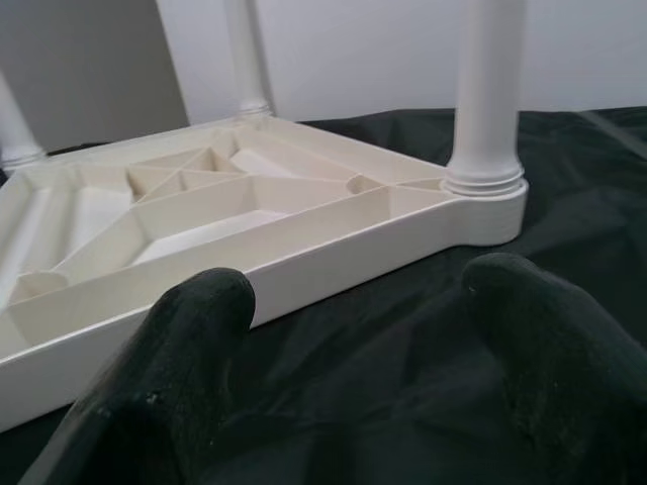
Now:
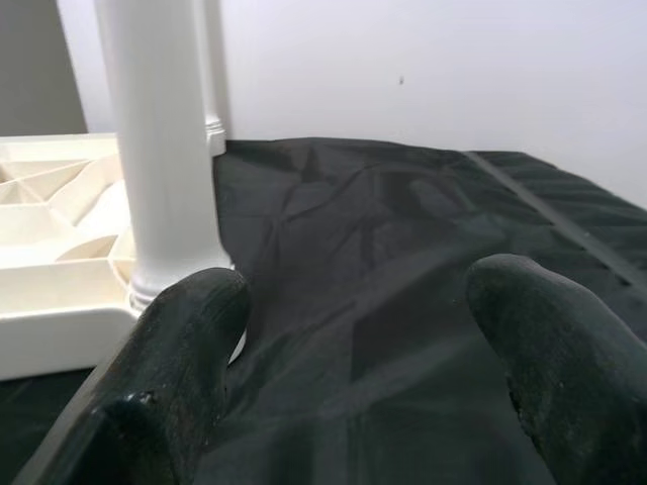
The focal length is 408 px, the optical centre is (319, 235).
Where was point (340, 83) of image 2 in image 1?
[436, 50]
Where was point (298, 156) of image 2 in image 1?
[389, 134]
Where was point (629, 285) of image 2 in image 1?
out of view
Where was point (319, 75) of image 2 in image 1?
[413, 44]
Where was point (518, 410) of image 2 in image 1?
on the gripper
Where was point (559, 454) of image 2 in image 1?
on the gripper
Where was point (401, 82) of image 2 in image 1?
hidden
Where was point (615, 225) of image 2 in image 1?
out of view
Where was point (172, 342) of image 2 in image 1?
on the gripper
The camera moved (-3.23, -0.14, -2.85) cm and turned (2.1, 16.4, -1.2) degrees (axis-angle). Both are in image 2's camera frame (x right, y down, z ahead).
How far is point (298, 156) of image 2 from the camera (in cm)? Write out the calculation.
Match in image 1: (389, 134)
Lens distortion: small
Without the rotation = (389, 134) rotated by (-2.1, -16.4, 1.2) degrees = (273, 151)
Parallax in x = 273 - 298 = -25 px
Pixels from centre = 273 - 319 = -46 px
Depth = (focal length * move right - pixels from centre * move ahead) / parallax = (408 * (-3.23) - (-46) * (-2.85)) / (-25) = (-1317.84 - 131.1) / (-25) = -1448.94 / (-25) = 58.0 cm
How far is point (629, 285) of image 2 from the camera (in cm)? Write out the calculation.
Match in image 1: out of view, so can't triangulate
Estimated depth ≈ 26.7 cm
